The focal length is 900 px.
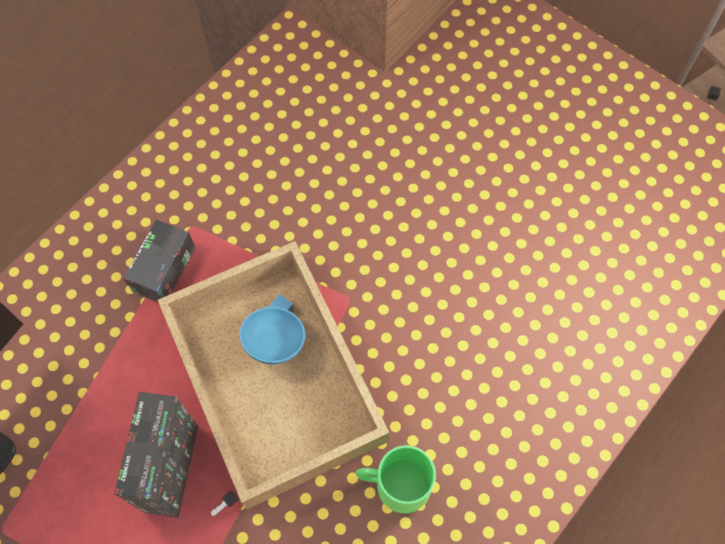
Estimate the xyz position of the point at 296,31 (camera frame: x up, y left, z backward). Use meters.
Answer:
(0.500, 0.137, -1.868)

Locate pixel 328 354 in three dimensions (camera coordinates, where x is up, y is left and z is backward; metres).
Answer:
(-0.147, 0.060, -1.591)

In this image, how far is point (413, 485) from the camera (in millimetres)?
1503

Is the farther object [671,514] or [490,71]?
[671,514]

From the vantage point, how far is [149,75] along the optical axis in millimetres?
2681

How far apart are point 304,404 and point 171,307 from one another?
0.947 ft

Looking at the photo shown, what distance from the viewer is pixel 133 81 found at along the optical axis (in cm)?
267.4

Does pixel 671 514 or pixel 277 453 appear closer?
pixel 277 453

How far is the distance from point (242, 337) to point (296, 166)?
1.261ft

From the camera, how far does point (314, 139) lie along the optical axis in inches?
69.60

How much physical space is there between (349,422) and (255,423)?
0.162 m

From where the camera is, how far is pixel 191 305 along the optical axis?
160.2 centimetres

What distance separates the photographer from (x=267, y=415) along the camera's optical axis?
5.084 ft

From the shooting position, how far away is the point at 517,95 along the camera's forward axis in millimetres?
1805

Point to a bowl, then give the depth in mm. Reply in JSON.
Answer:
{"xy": [272, 335], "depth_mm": 1577}

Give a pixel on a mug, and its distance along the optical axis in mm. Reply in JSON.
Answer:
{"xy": [402, 479], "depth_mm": 1507}

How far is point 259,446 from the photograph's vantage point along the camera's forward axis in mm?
1529

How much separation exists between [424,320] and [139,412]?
1.758ft
